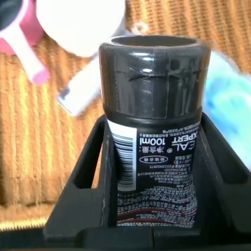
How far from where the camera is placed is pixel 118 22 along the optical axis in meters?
0.267

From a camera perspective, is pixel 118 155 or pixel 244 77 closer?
pixel 118 155

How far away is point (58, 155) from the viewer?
0.290 meters

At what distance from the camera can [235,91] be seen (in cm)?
18.6

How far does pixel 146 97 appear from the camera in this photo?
0.086m

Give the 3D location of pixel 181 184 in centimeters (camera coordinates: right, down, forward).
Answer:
(2.6, 2.8, 10.4)

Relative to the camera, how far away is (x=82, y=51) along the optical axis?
28.7cm

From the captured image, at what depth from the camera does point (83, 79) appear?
0.281 metres

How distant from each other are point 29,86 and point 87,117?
0.300ft

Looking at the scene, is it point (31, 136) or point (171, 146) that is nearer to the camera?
point (171, 146)

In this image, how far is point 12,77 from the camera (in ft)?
1.010

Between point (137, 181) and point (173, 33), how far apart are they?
251 millimetres

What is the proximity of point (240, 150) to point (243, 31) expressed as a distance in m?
0.188

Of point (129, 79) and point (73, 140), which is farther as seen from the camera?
point (73, 140)

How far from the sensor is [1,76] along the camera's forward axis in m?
0.309

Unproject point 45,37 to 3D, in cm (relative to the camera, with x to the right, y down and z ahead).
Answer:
(-11.0, -12.0, 31.1)

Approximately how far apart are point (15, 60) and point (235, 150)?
0.295 m

